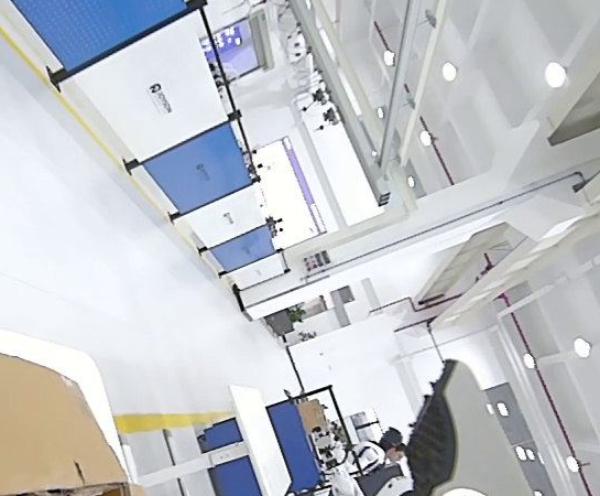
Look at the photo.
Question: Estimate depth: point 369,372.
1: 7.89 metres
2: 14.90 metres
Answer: 1

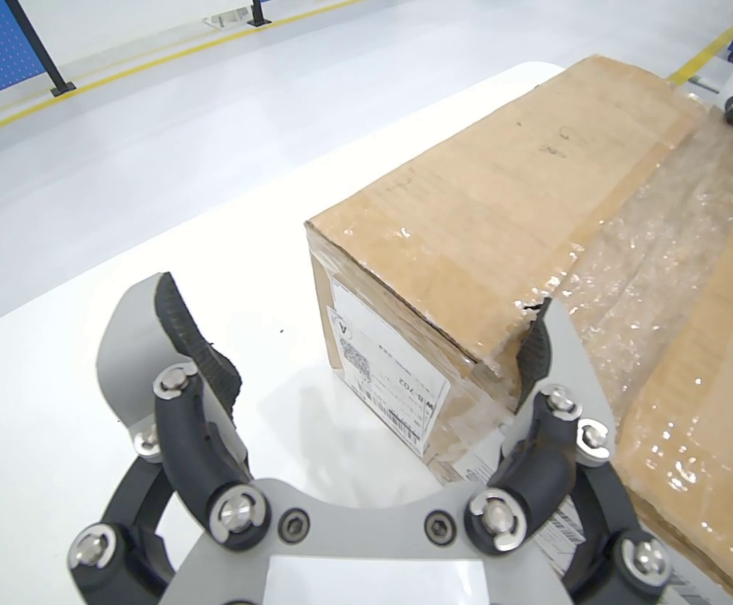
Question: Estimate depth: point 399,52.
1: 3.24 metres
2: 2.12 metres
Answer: 2

